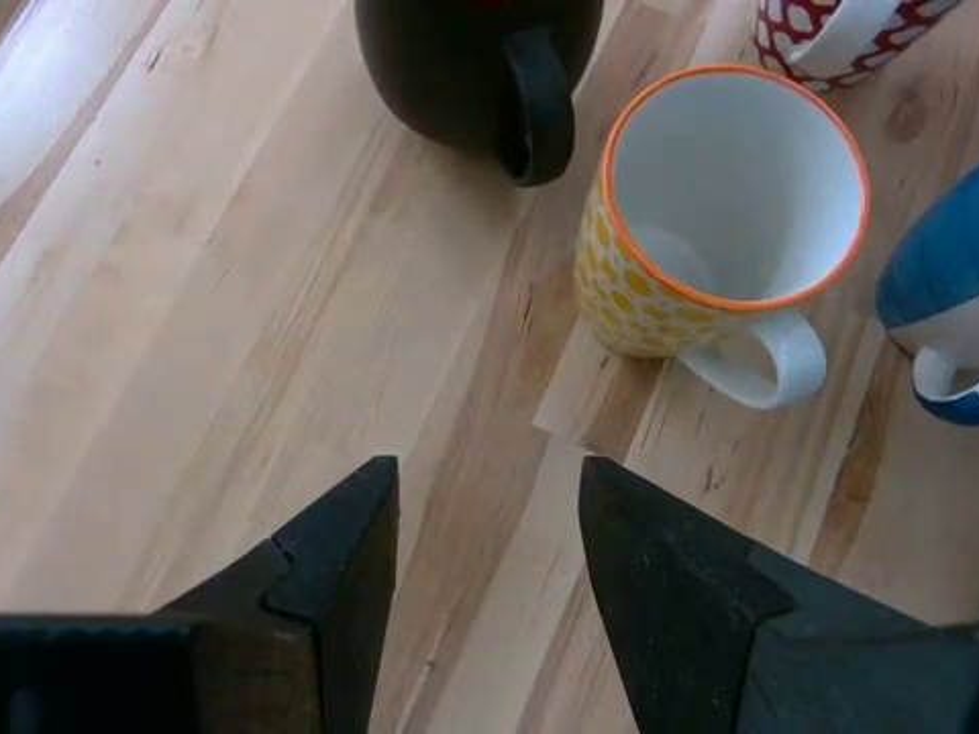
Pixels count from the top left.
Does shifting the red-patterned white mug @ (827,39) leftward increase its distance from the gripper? Nope
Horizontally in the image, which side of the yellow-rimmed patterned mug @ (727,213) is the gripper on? Left
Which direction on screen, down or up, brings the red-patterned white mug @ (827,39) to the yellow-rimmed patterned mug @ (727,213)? Down
